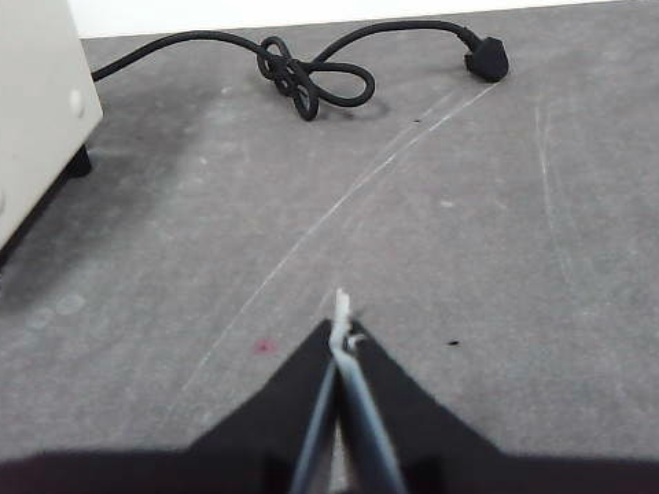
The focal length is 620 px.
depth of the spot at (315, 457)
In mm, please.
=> Approx. 97 mm.
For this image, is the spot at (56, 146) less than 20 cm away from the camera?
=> Nope.
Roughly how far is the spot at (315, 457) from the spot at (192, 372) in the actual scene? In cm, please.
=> Approx. 20.2 cm.
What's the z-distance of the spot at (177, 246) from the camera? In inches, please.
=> Approx. 14.6 in.
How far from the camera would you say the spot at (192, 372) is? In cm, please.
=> Approx. 28.8 cm.
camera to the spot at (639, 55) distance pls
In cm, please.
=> Approx. 54.7 cm.
